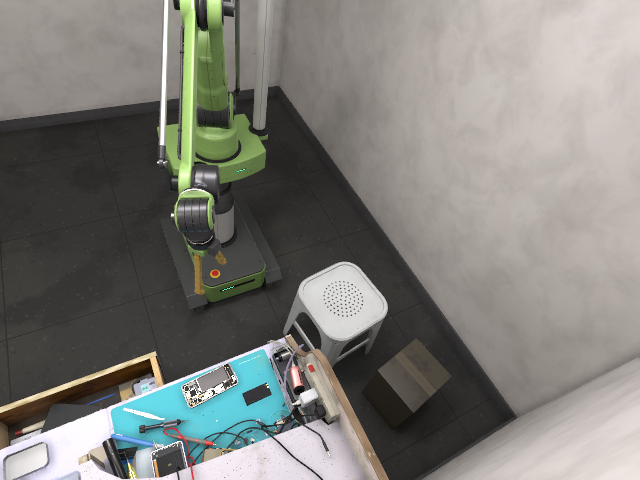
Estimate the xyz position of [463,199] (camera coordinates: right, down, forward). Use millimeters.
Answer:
(667, -188, 1870)

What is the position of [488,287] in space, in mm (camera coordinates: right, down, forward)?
(787, 222, 1879)

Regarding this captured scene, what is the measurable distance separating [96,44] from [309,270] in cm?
195.4

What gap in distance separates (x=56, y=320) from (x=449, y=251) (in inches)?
77.57

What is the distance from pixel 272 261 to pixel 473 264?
3.370 feet

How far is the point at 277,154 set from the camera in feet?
9.707

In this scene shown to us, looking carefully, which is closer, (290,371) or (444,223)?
(290,371)

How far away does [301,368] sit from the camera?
1173 millimetres

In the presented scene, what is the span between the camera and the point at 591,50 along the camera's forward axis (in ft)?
4.044

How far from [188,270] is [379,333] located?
106.6 cm

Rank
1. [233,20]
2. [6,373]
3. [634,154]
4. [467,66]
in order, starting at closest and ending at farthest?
[634,154] → [467,66] → [6,373] → [233,20]

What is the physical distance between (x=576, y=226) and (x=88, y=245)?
2342 mm

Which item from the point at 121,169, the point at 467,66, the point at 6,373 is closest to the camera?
the point at 467,66

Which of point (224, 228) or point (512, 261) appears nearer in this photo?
point (512, 261)

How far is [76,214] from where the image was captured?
2350 mm

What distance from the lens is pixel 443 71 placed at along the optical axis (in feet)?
5.808

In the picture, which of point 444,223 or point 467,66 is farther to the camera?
point 444,223

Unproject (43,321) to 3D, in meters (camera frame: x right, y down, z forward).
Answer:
(-1.333, 0.393, 1.939)

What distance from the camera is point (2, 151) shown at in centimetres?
255.6

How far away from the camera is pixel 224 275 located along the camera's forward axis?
1.984 meters

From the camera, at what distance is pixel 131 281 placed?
7.030 feet

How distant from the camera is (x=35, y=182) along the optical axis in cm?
244.7

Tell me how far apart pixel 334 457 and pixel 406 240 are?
155.8 centimetres
